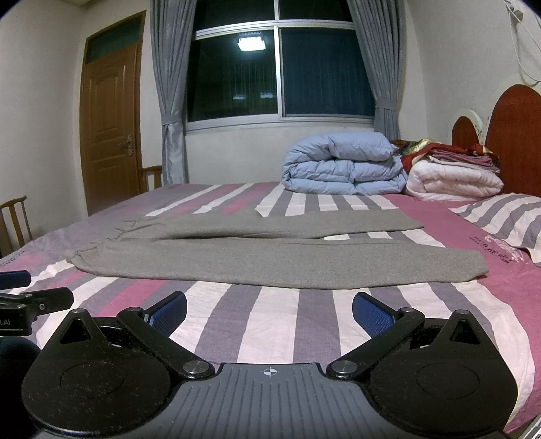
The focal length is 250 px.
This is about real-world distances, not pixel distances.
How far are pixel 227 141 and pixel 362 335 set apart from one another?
75.85 inches

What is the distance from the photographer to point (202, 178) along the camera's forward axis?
200.9 centimetres

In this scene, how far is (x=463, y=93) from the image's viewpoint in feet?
3.42

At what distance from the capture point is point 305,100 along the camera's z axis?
5.907 ft

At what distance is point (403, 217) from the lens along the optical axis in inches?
25.31

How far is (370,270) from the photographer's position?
15.10 inches

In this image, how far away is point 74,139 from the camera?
1909mm

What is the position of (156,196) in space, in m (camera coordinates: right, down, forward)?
(-0.592, -0.216, 1.226)

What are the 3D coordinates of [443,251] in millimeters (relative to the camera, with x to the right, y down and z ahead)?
(351, 28, 419)

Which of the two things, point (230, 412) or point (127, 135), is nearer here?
point (230, 412)

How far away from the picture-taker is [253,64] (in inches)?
68.87

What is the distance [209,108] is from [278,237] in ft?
5.95

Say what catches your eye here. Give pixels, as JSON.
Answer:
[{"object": "chair", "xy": [14, 220]}, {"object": "striped pillow", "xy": [507, 216]}]

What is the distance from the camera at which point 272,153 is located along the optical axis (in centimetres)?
190.0

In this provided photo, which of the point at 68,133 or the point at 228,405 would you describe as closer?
the point at 228,405

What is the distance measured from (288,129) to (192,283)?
5.727 ft

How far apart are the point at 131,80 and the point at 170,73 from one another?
485mm

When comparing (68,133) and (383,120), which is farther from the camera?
(68,133)
